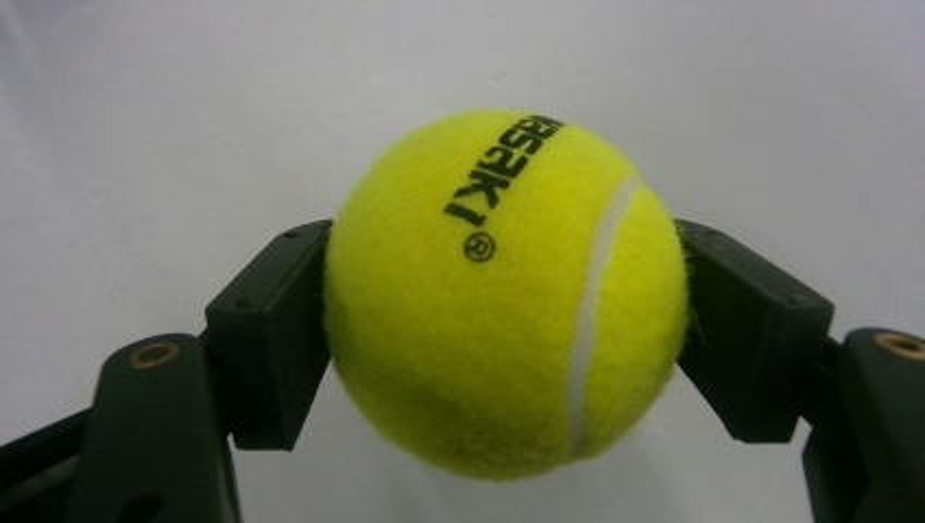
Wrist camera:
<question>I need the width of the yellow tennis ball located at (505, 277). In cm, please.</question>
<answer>6 centimeters.</answer>
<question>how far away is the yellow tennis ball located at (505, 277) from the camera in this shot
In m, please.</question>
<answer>0.07 meters.</answer>
